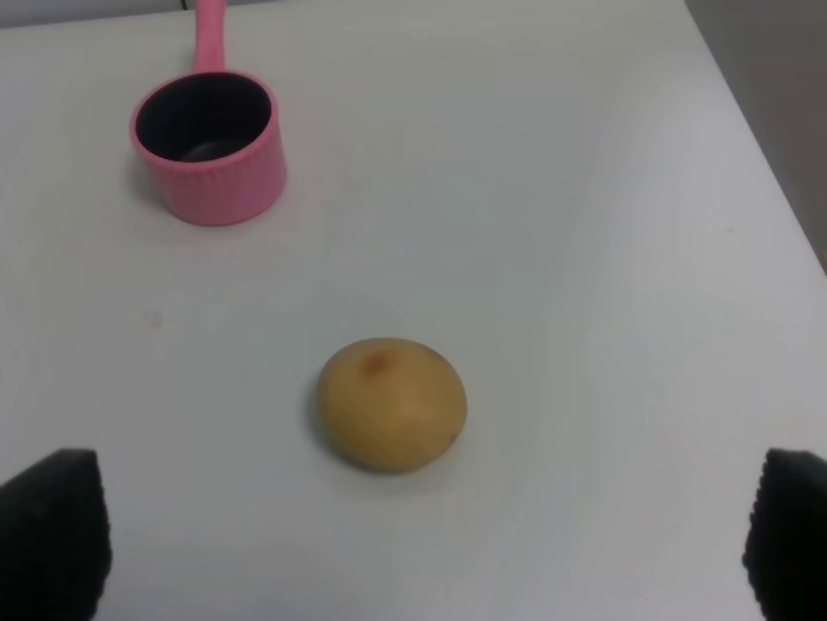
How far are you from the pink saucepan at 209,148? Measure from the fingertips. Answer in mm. 448
